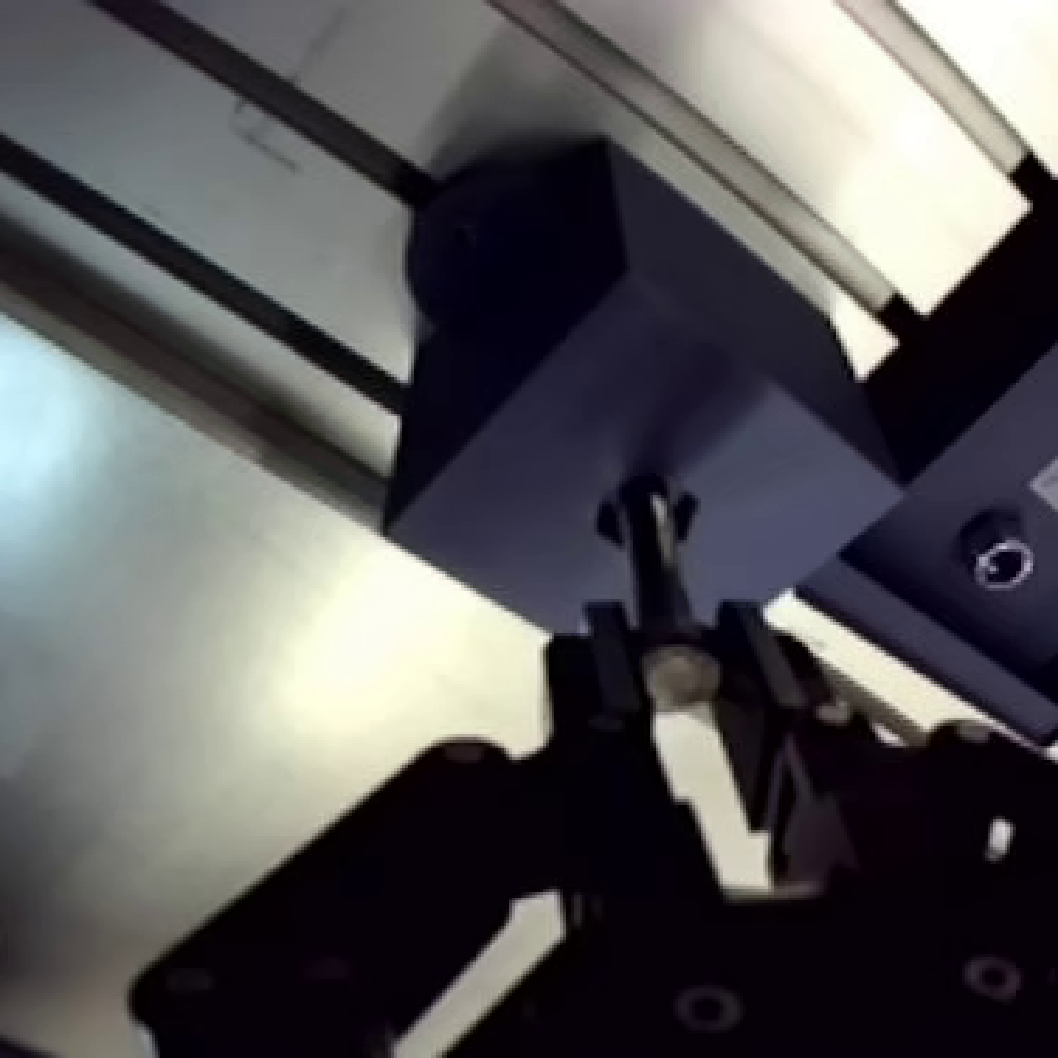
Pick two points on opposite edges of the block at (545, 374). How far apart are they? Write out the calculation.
True size: about 11.1 cm
Edges: (408, 261), (796, 582)
Apparent size = sqrt((796 - 408)^2 + (582 - 261)^2) = 504 px
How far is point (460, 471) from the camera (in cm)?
20.2
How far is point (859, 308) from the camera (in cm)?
25.1
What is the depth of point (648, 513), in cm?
19.6
